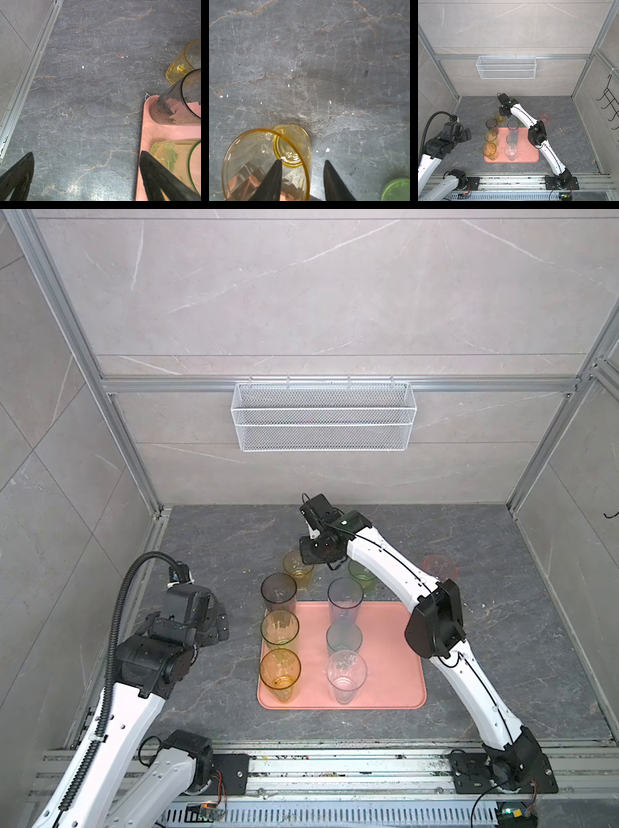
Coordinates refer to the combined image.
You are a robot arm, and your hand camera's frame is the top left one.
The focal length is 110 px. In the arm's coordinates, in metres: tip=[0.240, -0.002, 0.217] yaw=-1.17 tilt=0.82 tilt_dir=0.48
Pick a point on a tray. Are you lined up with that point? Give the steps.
Tray: at (151, 132)
Spot straight below the gripper: (92, 147)
Offset right in the image ≈ 0.148 m
Offset up in the image ≈ 0.031 m
Image right, in the arm's axes = (cos(yaw), sin(yaw)) = (cos(-1.17), sin(-1.17)) = (0.390, -0.921)
Image up, in the arm's axes = (-sin(yaw), cos(yaw)) = (0.921, 0.390)
Move = offset right × image right + offset up × image up = 0.148 × (0.390, -0.921) + 0.031 × (0.921, 0.390) = (0.086, -0.124) m
Target = tip + move = (0.240, -0.002) + (0.086, -0.124) = (0.326, -0.126) m
Distance to move = √(0.086² + (-0.124)²) = 0.151 m
Lined up (within 0.02 m)? 0.151 ≥ 0.02, so no
